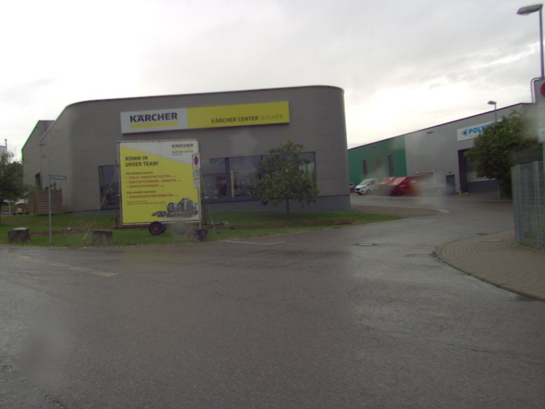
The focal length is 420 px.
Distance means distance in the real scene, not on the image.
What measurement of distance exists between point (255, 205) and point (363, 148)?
39566 millimetres

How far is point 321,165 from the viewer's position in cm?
3070

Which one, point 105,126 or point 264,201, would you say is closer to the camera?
point 264,201

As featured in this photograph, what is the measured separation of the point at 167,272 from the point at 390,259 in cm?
1087

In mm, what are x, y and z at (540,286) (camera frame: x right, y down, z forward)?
(4222, 1266, 7307)

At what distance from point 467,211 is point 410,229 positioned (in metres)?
11.8

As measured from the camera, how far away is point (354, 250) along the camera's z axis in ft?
41.8

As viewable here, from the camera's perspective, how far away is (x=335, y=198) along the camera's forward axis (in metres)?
31.0

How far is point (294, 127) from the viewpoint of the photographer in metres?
30.5

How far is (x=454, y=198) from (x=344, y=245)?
32.0m

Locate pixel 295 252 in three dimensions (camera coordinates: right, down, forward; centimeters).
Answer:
(66, 135, 1262)

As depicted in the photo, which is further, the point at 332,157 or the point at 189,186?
the point at 332,157

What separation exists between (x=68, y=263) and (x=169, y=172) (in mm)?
9017

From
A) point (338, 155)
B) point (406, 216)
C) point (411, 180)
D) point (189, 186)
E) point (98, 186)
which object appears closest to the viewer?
point (189, 186)

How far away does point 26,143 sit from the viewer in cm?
5213

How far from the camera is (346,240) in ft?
52.3

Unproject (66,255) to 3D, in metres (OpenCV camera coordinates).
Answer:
(-5.90, 1.43, 11.59)

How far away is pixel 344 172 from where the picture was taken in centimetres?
3190

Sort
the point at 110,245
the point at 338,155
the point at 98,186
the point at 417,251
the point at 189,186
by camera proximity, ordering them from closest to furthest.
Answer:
1. the point at 417,251
2. the point at 110,245
3. the point at 189,186
4. the point at 98,186
5. the point at 338,155

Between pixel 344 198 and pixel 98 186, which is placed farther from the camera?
pixel 344 198

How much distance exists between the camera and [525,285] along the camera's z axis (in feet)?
24.6

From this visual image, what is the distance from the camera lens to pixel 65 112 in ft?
98.8

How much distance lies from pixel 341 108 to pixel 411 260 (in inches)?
899
